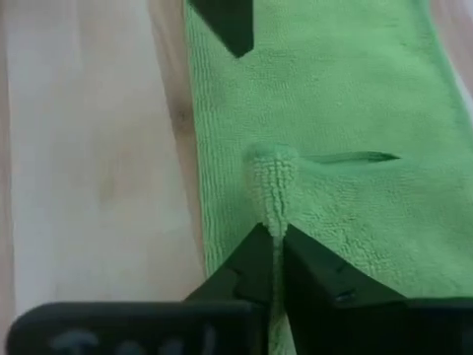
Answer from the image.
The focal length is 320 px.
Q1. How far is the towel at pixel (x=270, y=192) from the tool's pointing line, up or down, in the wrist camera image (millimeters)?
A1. up by 16 mm

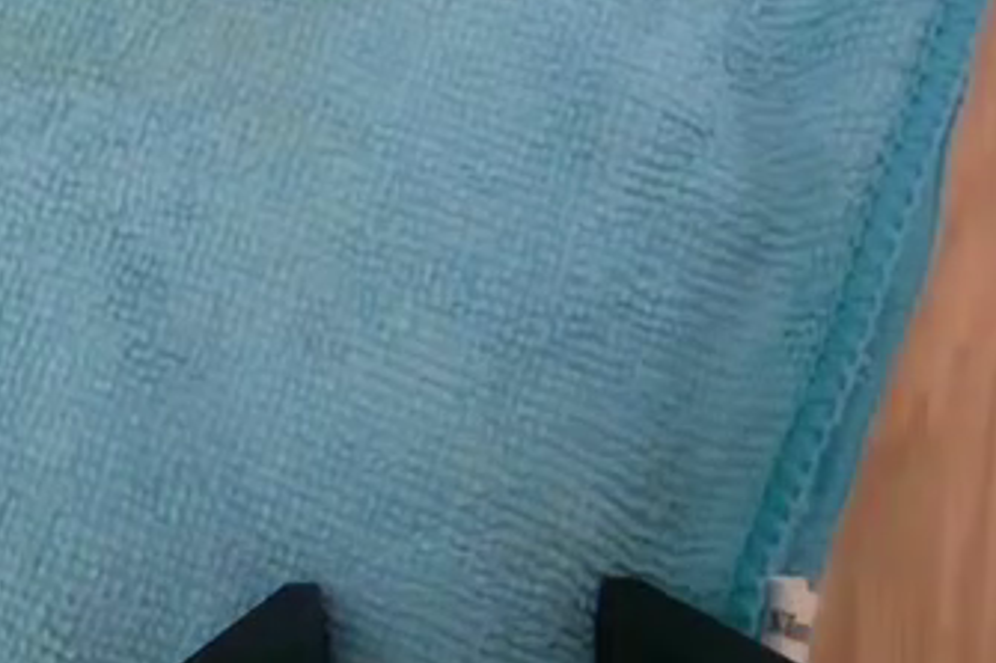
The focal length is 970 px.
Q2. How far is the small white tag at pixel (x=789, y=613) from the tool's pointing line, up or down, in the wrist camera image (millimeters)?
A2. up by 3 mm

